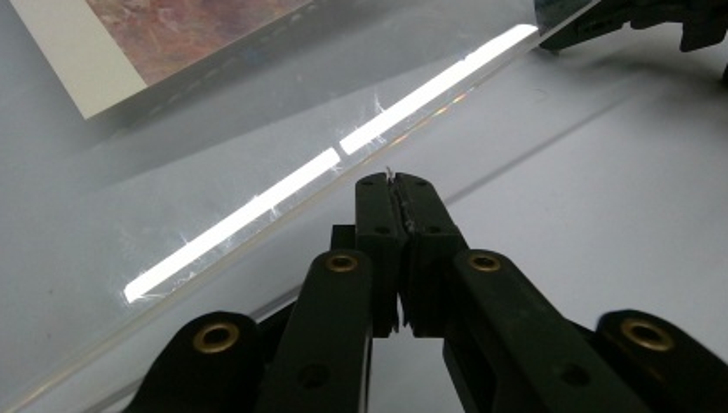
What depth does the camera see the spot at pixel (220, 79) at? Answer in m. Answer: 0.174 meters
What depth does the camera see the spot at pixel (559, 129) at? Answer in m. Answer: 0.196 meters
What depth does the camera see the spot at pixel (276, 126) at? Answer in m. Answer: 0.166 meters
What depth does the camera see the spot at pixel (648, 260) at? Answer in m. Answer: 0.164 meters
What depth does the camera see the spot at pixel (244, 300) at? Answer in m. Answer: 0.127 meters
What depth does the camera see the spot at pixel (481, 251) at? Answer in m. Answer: 0.078 meters
